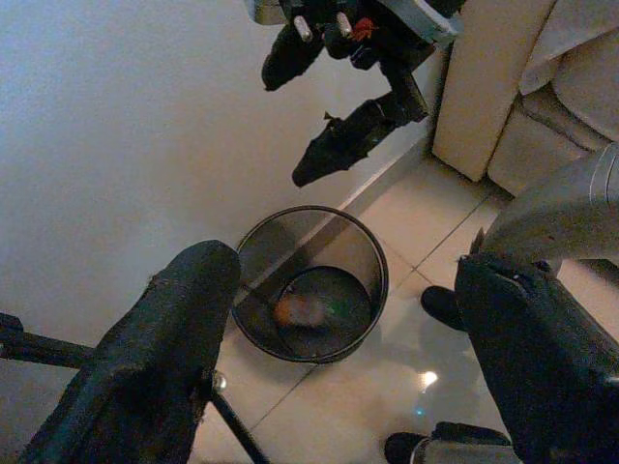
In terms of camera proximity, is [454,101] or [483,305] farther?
[454,101]

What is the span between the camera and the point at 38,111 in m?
0.33

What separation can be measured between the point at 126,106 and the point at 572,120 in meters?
0.67

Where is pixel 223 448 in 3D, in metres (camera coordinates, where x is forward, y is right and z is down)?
(0.727, -0.163, 0.398)

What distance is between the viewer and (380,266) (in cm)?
68.7

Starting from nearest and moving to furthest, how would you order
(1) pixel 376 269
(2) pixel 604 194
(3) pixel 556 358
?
(3) pixel 556 358 → (2) pixel 604 194 → (1) pixel 376 269

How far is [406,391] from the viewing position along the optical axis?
761mm

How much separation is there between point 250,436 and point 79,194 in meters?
0.56

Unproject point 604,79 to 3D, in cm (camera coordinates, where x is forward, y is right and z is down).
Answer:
(56.6, 42.0, -22.0)

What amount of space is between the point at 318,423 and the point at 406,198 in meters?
0.51

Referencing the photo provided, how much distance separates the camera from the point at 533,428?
0.07 metres

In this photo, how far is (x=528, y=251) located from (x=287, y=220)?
44.4cm

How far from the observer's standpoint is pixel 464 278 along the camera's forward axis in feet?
0.33

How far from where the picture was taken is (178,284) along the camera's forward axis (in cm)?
7.7

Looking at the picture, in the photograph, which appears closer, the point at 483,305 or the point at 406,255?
the point at 483,305

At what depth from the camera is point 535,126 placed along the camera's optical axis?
70.6 centimetres

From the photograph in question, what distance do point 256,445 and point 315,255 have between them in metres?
0.39

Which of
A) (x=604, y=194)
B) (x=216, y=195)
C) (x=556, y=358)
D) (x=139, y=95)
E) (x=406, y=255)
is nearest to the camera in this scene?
(x=556, y=358)

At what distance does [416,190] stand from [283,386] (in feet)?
1.69

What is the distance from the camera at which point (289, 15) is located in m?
0.21

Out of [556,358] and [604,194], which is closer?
[556,358]

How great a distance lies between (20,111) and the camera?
320mm

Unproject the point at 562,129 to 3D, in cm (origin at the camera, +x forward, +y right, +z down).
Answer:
(66.9, 42.6, -17.6)
